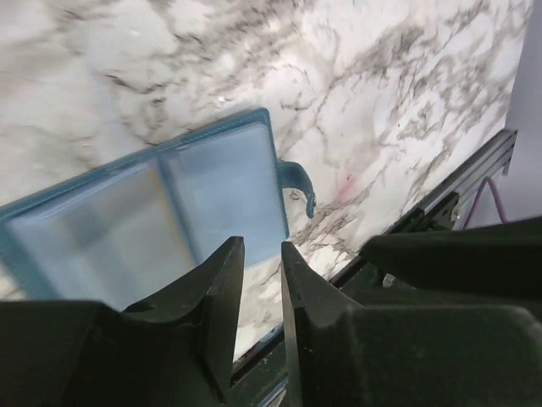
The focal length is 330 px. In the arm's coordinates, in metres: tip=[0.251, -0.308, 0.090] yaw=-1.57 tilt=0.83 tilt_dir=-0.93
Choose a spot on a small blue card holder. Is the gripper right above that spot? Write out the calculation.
Small blue card holder: at (113, 233)
Spot straight below the gripper: (190, 207)
Error right in the image ≈ -0.044 m
Error up in the image ≈ -0.001 m
Image right, in the arm's axes = (cos(yaw), sin(yaw)) = (cos(-1.57), sin(-1.57)) = (0.001, -1.000)
Image up, in the arm's axes = (-sin(yaw), cos(yaw)) = (1.000, 0.001)
Move = error right · image right + error up · image up = -0.044 · (0.001, -1.000) + (-0.001) · (1.000, 0.001) = (-0.001, 0.044) m
Target = tip + move = (0.251, -0.308) + (-0.001, 0.044) = (0.250, -0.264) m
Length of the move = √((-0.001)² + 0.044²) = 0.044 m
Lined up (within 0.02 m)? 0.044 ≥ 0.02, so no
